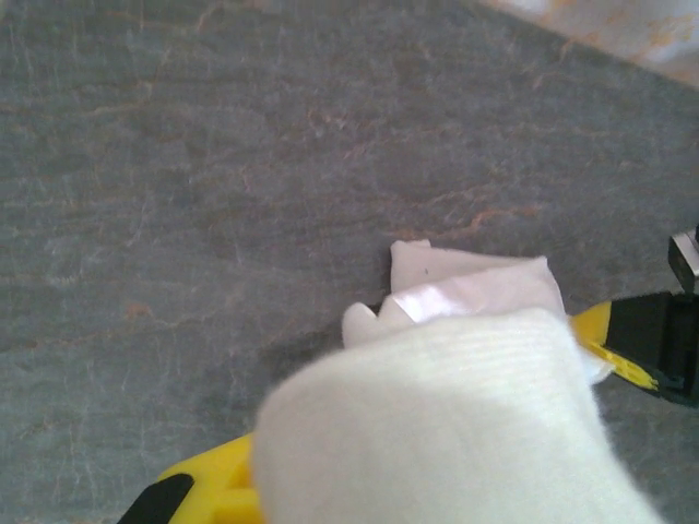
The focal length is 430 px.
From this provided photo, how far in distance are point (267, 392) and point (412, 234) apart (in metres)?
0.191

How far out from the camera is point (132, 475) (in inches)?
11.88

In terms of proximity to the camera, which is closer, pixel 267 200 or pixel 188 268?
pixel 188 268

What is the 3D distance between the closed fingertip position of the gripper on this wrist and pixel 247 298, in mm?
270

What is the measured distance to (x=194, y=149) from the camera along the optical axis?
1.212 ft

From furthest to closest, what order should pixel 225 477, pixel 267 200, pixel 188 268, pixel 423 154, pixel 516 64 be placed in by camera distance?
pixel 516 64
pixel 423 154
pixel 267 200
pixel 188 268
pixel 225 477

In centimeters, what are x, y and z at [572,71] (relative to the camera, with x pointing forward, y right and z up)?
(51.0, 27.4, 23.0)

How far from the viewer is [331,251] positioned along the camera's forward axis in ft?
1.243

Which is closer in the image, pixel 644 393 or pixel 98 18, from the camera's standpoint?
pixel 98 18

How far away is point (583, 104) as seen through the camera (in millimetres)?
502

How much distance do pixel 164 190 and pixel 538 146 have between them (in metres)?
0.386

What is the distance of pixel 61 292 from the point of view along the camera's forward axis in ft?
1.043

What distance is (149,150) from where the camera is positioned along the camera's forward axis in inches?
14.14

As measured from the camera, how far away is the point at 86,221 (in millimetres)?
334

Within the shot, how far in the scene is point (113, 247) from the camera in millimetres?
334

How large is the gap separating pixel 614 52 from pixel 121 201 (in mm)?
594

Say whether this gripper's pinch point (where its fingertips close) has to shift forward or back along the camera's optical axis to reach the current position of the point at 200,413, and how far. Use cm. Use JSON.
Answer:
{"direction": "forward", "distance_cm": 22.9}

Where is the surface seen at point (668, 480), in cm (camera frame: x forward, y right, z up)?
(41.1, 31.3, -21.0)

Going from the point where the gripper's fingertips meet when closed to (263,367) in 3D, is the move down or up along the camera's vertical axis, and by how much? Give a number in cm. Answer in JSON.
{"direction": "down", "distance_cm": 4.8}

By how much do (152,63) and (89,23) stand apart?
0.205 ft

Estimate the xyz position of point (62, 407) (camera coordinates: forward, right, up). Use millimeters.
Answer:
(301, -199, -102)

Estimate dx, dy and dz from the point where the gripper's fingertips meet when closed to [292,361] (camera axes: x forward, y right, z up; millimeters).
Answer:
(255, -43, -45)

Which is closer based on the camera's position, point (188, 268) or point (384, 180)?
point (188, 268)

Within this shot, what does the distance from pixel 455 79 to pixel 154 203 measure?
0.333 m

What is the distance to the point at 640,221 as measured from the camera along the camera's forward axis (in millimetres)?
481

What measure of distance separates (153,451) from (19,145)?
10.17 inches

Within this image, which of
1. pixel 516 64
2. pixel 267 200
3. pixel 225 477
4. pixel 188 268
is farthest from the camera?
pixel 516 64
